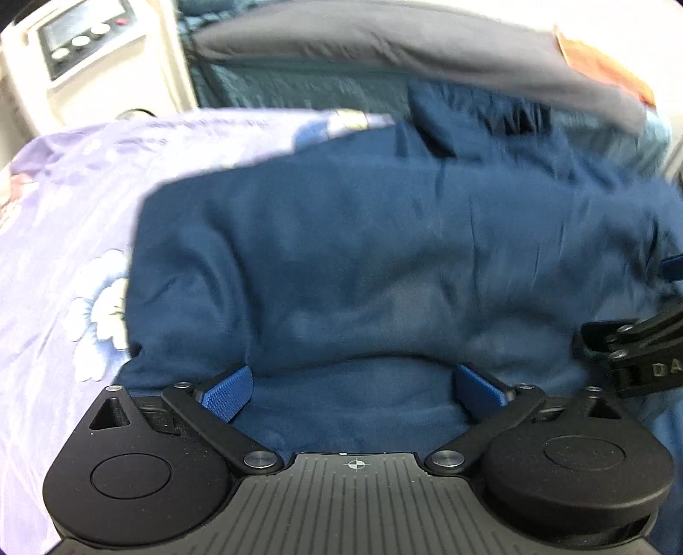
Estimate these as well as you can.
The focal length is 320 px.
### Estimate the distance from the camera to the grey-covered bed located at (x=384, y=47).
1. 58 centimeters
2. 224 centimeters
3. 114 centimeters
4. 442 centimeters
1. 58 centimeters

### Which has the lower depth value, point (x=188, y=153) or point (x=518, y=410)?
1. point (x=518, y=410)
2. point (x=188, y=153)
1. point (x=518, y=410)

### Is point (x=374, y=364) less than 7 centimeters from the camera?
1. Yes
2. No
2. No

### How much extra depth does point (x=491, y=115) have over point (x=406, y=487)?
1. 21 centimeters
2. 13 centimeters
1. 21 centimeters

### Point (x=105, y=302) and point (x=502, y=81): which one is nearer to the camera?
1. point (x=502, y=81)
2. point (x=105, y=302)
2. point (x=105, y=302)

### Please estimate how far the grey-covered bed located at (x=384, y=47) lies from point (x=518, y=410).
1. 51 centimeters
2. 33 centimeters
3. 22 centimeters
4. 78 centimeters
4. 78 centimeters

